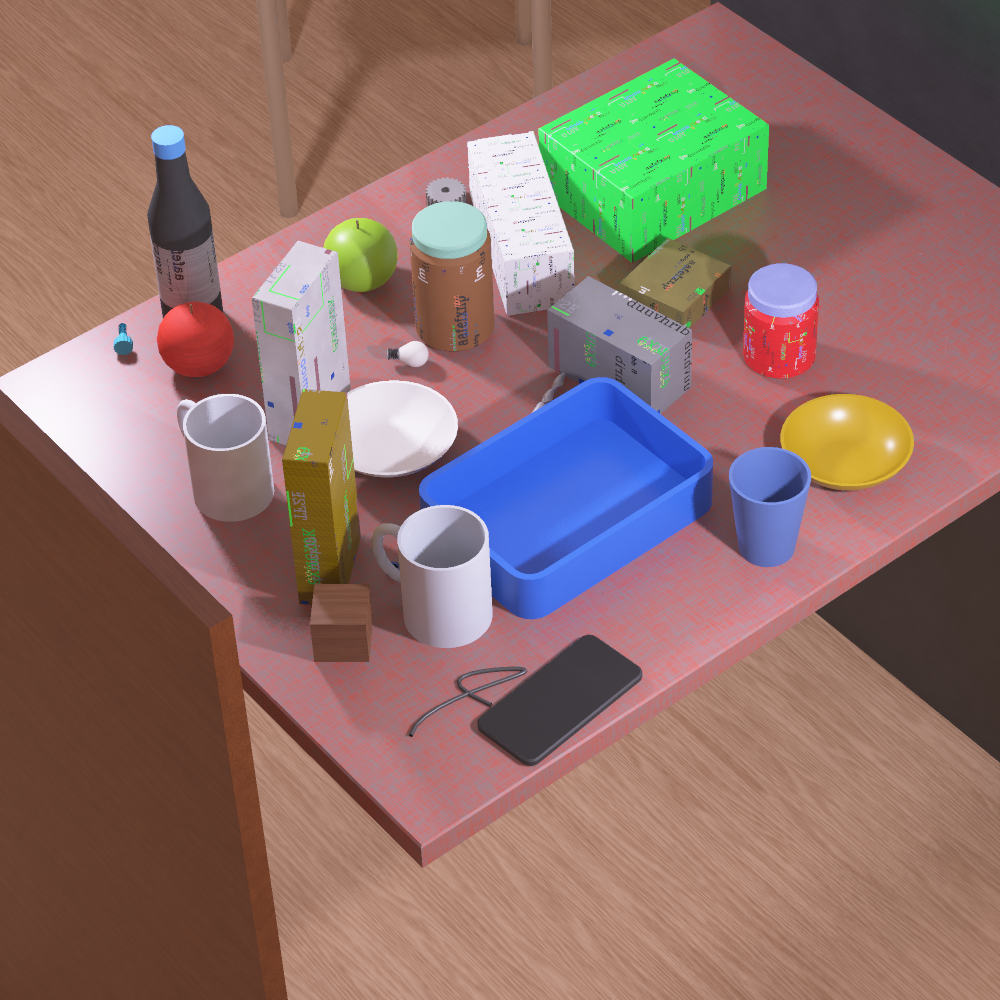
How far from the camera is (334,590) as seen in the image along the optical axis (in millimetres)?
2556

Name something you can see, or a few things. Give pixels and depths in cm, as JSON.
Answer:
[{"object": "block", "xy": [341, 622], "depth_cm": 252.9}, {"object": "phone", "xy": [559, 700], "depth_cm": 251.1}]

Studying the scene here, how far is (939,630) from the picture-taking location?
3.49 meters

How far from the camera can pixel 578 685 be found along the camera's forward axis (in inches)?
99.30

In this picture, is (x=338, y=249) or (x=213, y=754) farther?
(x=338, y=249)

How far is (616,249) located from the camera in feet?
9.64

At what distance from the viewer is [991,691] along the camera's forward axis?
345.8 cm

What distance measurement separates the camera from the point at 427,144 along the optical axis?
4399mm

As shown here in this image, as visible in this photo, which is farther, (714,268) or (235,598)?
(714,268)

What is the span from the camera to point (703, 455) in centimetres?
265.6

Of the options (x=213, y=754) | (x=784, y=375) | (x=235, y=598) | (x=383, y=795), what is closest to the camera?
(x=213, y=754)

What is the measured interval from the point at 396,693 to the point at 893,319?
66.9cm

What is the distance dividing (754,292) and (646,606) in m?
0.34

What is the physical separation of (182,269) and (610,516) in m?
0.49

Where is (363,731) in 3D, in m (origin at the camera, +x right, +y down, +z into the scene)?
(-0.117, 0.199, 2.504)

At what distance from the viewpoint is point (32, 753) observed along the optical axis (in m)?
2.58

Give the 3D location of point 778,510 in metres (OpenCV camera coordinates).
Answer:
(0.244, 0.009, 2.560)

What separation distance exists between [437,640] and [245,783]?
1.350 feet
